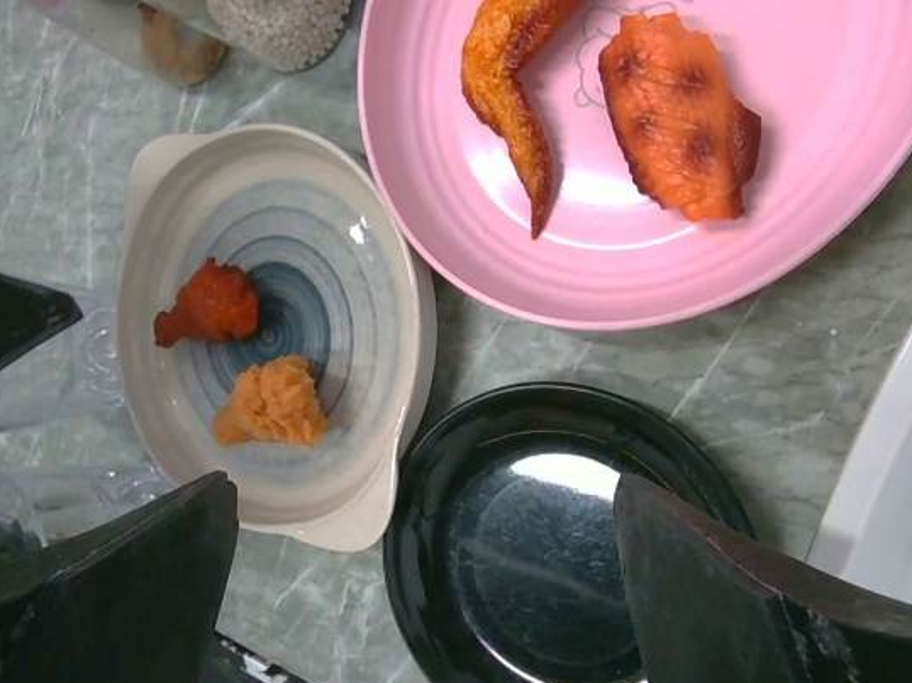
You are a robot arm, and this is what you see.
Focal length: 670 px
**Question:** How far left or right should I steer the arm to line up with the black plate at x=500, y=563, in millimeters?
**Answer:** 27 mm right

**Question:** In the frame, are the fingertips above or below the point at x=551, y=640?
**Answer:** Above

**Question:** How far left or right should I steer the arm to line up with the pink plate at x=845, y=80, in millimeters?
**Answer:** 126 mm right

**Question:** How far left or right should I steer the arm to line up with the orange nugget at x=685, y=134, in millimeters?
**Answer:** 81 mm right

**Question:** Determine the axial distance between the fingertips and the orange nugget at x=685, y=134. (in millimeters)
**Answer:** 122 mm

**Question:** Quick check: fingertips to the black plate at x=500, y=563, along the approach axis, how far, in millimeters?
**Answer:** 45 mm

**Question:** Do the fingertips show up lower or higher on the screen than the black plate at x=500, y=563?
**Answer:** Higher

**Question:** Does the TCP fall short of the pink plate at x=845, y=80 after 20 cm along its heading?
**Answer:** Nope

